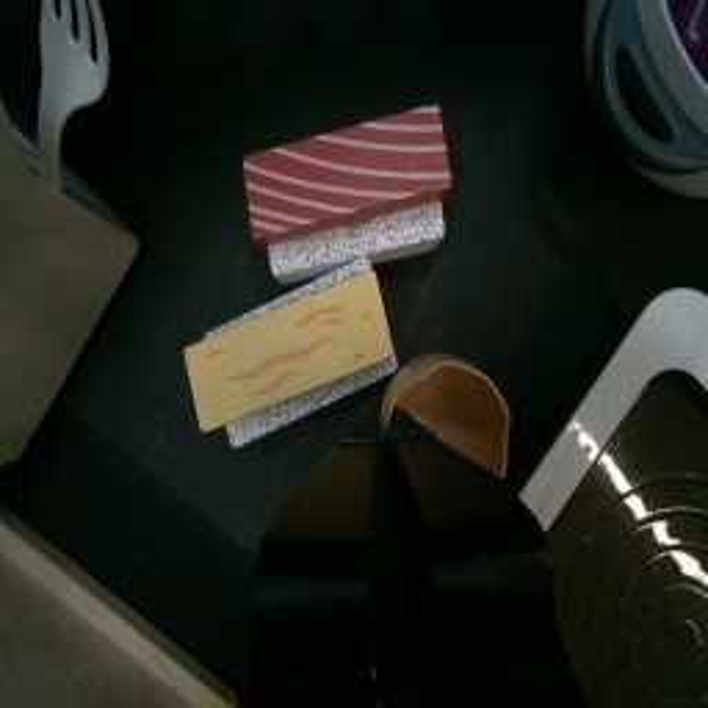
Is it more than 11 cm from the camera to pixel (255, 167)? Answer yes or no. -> Yes.
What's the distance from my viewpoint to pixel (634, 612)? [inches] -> 5.9 in from the camera.
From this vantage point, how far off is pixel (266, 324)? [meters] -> That's 0.136 m.
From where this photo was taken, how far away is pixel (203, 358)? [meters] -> That's 0.137 m.
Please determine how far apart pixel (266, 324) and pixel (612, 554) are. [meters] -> Around 0.132 m, point to point.
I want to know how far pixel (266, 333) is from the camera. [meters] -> Its depth is about 0.136 m.
